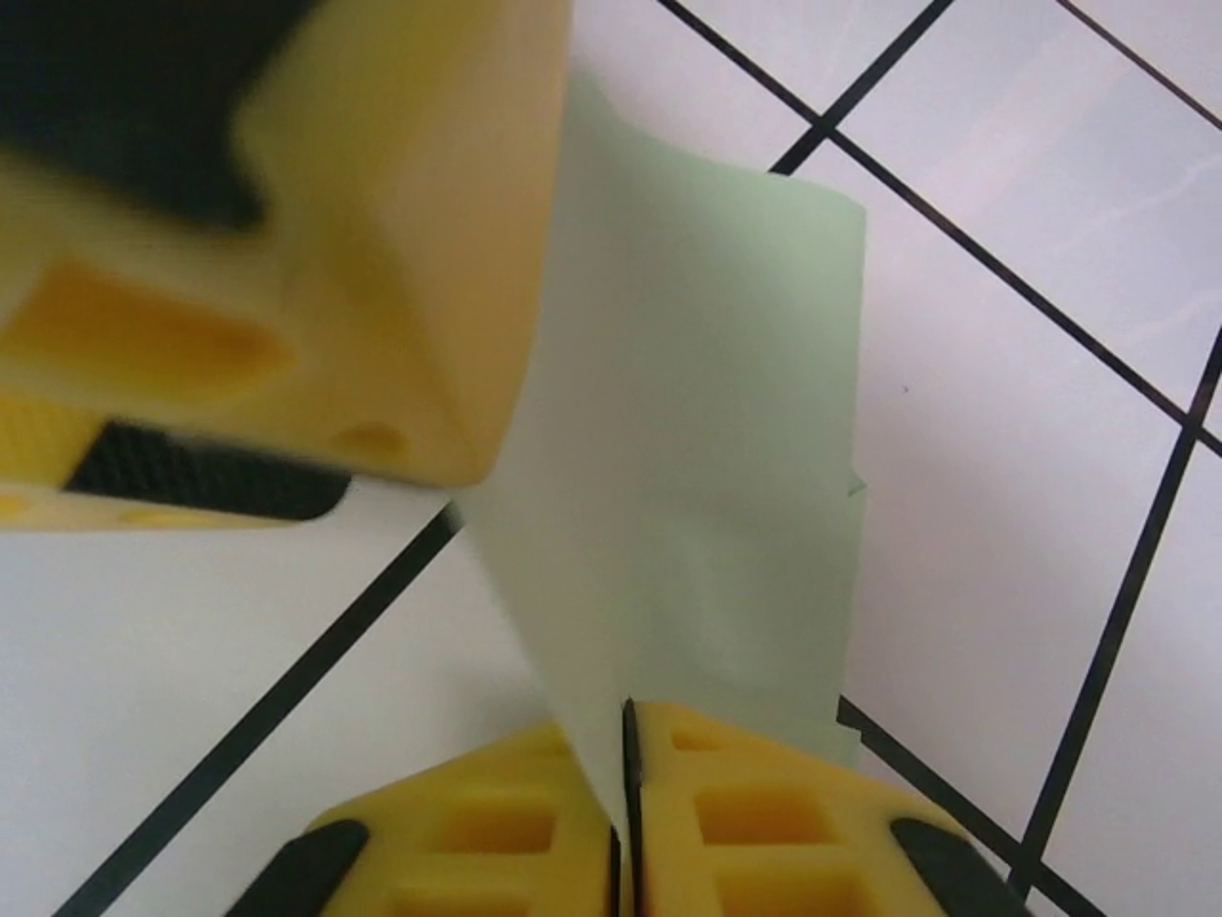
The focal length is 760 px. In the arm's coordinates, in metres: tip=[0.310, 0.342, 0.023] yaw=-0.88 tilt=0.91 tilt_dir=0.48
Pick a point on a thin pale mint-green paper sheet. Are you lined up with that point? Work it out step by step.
Thin pale mint-green paper sheet: at (663, 524)
Spot straight below the gripper: (604, 751)
Offset right in the picture ≈ 0.009 m
Offset up in the picture ≈ 0.033 m
Picture right, in the arm's axes = (cos(yaw), sin(yaw)) = (cos(-0.88), sin(-0.88)) = (0.637, -0.771)
Picture up, in the arm's axes = (-sin(yaw), cos(yaw)) = (0.771, 0.637)
Move = offset right × picture right + offset up × picture up = 0.009 × (0.637, -0.771) + 0.033 × (0.771, 0.637) = (0.031, 0.014) m
Goal = tip + move = (0.310, 0.342) + (0.031, 0.014) = (0.341, 0.356) m
Length of the move = √(0.031² + 0.014²) = 0.034 m
Lined up (within 0.02 m)? 0.034 ≥ 0.02, so no
